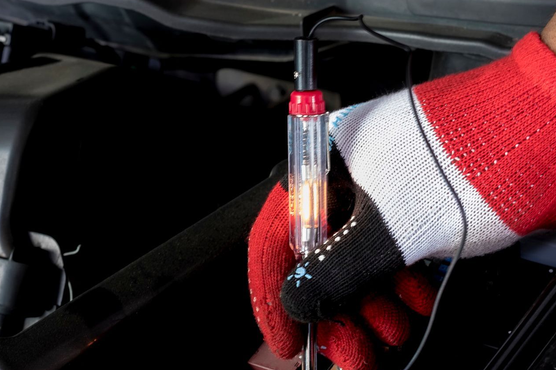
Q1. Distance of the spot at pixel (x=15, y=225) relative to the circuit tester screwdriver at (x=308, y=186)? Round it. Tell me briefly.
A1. Around 22 cm.

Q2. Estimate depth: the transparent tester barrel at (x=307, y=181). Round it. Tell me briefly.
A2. About 59 cm.

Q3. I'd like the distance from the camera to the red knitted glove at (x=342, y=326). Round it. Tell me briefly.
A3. 61 cm from the camera.

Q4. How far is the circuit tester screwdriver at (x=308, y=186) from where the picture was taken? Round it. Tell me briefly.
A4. Around 59 cm.

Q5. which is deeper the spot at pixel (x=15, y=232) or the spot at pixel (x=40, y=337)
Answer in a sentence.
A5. I'd go with the spot at pixel (x=15, y=232).

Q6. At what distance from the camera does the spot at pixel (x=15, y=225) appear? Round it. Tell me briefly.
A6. 74 cm or so.

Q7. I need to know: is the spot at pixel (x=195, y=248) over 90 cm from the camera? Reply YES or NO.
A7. NO

